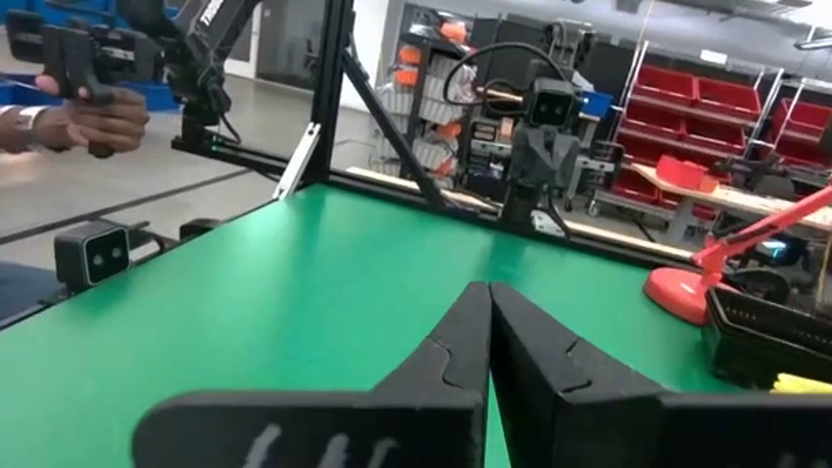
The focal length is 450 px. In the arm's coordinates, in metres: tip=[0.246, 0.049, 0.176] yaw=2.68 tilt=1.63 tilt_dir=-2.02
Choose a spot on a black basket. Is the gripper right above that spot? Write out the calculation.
Black basket: pixel (766, 339)
Where the gripper would land: below the image
Offset right in the image: about 0.322 m
Offset up in the image: about 0.261 m
Image right, in the arm's axes = (cos(yaw), sin(yaw)) = (cos(2.68), sin(2.68)) = (-0.895, 0.445)
Image up, in the arm's axes = (-sin(yaw), cos(yaw)) = (-0.445, -0.895)
Move = offset right * image right + offset up * image up = 0.322 * (-0.895, 0.445) + 0.261 * (-0.445, -0.895) = (-0.404, -0.090) m
Goal = tip + move = (0.246, 0.049) + (-0.404, -0.090) = (-0.158, -0.041) m
Length of the move = sqrt((-0.404)^2 + (-0.090)^2) = 0.414 m
Lined up (within 0.02 m)? 0.414 >= 0.02, so no
